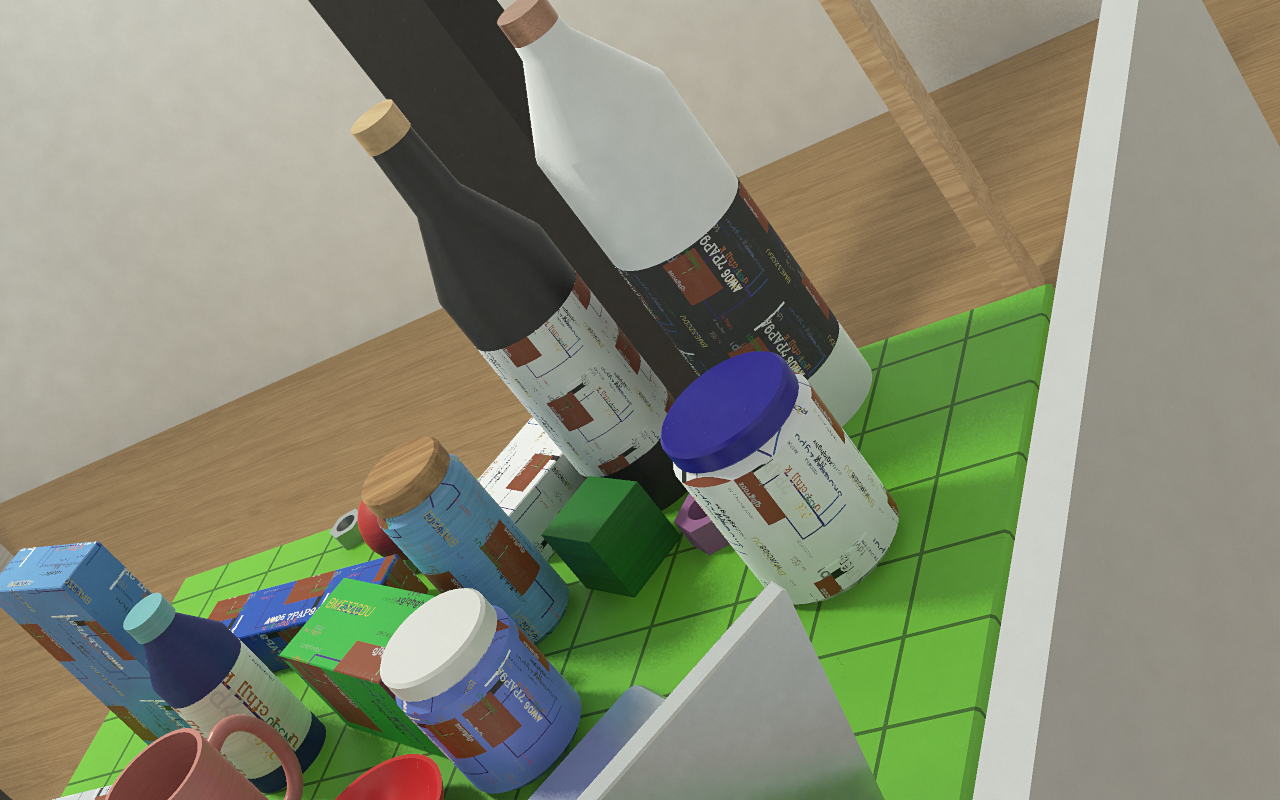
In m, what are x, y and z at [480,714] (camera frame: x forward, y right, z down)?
(1.065, -0.086, 0.170)

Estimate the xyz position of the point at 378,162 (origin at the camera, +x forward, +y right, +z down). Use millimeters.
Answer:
(1133, -150, -136)

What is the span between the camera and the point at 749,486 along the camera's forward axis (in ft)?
3.336

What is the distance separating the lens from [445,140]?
103.58 inches

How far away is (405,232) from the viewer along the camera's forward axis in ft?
13.376

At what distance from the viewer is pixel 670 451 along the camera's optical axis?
1.033 metres

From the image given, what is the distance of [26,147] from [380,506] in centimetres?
326.3

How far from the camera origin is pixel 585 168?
1.088m

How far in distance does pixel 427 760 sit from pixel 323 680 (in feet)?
0.358

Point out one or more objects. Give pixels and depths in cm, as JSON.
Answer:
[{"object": "bottle", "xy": [673, 210], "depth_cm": 110.2}]

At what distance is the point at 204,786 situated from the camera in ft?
3.598

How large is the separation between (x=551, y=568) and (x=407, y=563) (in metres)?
0.200

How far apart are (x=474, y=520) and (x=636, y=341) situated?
1.637m

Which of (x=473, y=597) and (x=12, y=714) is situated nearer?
(x=473, y=597)

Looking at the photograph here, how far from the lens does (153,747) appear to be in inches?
45.04

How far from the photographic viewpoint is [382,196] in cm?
402.8

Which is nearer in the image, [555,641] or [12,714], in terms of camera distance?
[555,641]
